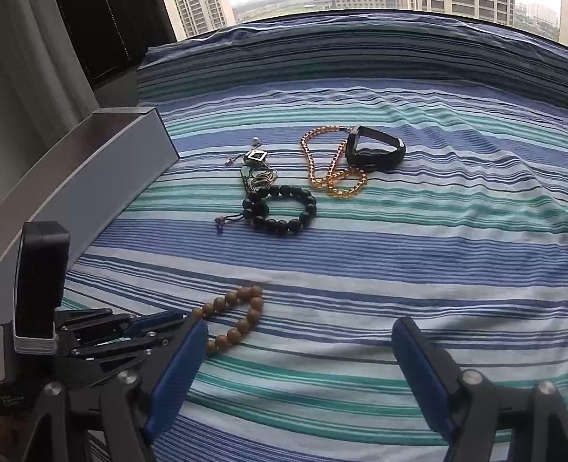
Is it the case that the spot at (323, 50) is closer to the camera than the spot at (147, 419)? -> No
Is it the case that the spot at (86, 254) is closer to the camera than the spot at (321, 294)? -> No
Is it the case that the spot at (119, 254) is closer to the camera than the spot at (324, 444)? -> No
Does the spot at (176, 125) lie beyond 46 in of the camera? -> No
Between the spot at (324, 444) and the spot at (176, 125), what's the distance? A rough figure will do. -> 24 in
